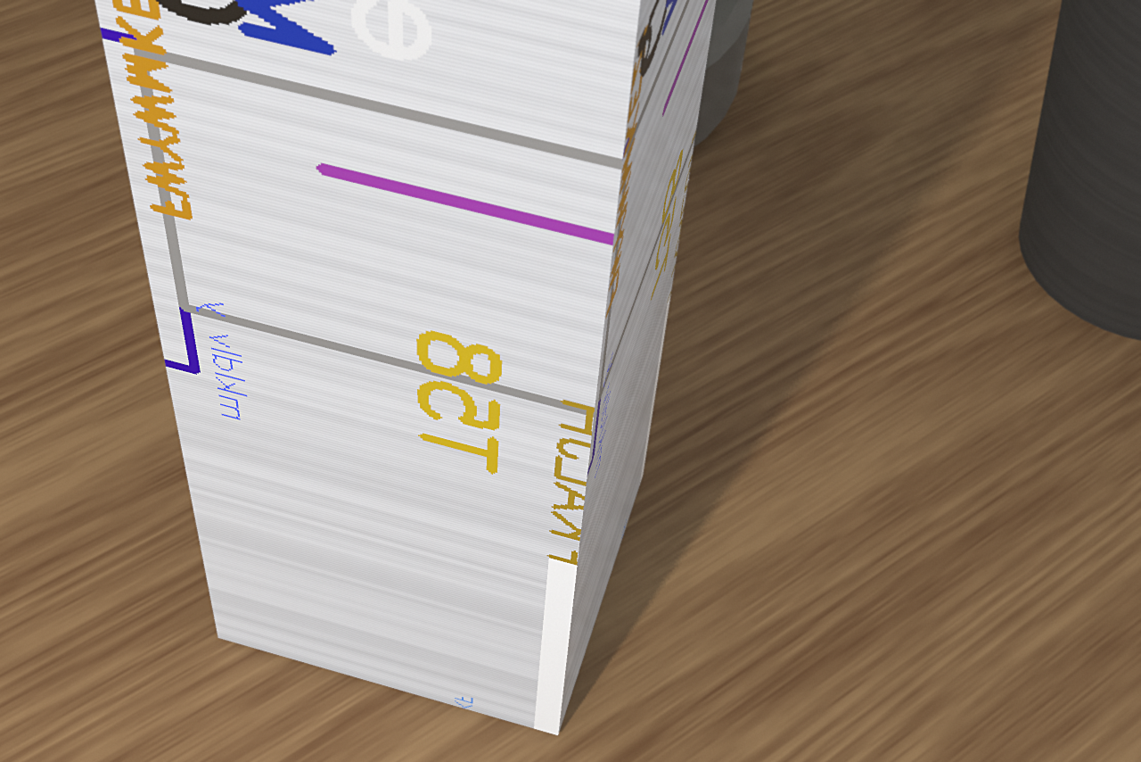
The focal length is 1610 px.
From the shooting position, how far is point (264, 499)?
0.295 metres

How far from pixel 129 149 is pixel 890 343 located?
22.5cm

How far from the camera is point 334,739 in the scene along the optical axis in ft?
1.068

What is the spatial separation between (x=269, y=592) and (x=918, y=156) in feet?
0.766

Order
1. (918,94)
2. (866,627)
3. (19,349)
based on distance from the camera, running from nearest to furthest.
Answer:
(866,627)
(19,349)
(918,94)

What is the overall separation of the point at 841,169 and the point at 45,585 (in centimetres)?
23.8

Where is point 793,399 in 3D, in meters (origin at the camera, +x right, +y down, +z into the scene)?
(0.054, 0.004, 0.393)

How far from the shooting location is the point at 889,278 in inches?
16.62

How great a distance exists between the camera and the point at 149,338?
393 millimetres

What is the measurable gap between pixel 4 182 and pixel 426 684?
192mm

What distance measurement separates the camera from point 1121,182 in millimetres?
377

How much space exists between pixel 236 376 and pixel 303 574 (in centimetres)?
5.5

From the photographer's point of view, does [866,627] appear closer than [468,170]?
No

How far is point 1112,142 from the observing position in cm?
37.2

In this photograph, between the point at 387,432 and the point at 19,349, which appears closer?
the point at 387,432

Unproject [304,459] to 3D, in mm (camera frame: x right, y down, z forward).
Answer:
(-47, 14, 282)

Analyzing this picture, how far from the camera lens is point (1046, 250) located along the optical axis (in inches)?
16.31

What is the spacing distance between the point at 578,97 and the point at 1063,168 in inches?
8.74

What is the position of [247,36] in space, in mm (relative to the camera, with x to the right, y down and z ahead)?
(-43, -46, 215)

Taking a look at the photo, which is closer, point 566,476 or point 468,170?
point 468,170

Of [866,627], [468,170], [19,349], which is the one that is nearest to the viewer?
[468,170]

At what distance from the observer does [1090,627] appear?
1.162 ft

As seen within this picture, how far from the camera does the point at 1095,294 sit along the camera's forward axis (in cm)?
40.8
